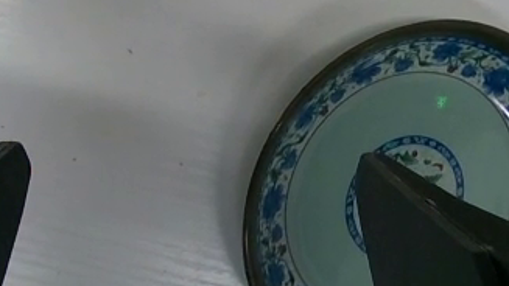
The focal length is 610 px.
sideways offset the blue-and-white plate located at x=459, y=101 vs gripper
Right by 104 mm.
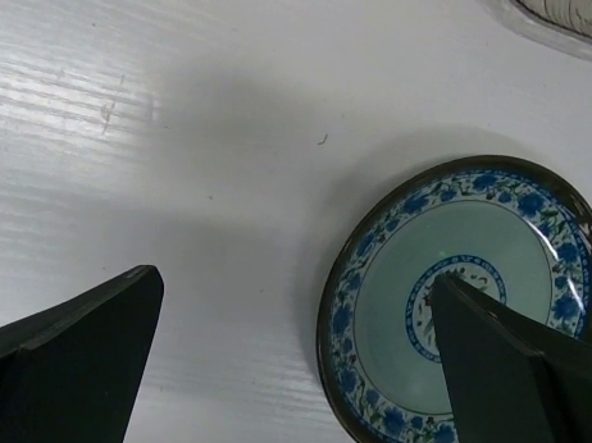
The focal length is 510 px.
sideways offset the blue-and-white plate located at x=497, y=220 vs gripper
Right by 91 mm.
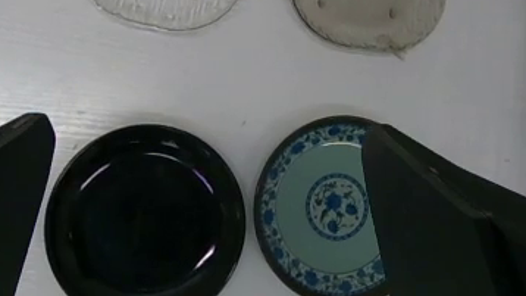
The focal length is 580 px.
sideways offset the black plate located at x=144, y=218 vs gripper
Left by 59 mm.
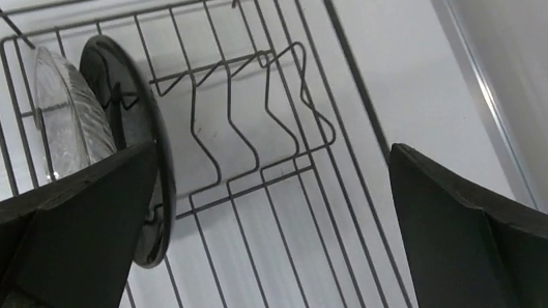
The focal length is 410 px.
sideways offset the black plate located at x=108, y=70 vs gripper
Left by 102 mm.
